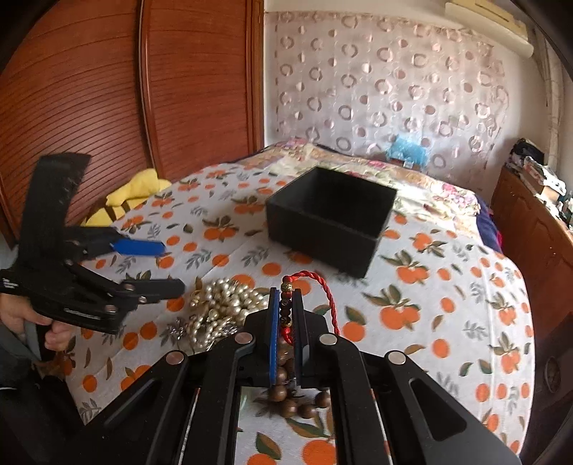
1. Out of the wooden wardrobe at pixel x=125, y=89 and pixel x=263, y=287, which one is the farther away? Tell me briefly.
I'd go with the wooden wardrobe at pixel x=125, y=89.
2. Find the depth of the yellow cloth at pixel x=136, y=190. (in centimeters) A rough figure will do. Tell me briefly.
56 cm, roughly.
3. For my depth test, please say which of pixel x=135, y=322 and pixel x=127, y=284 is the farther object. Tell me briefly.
It would be pixel x=135, y=322.
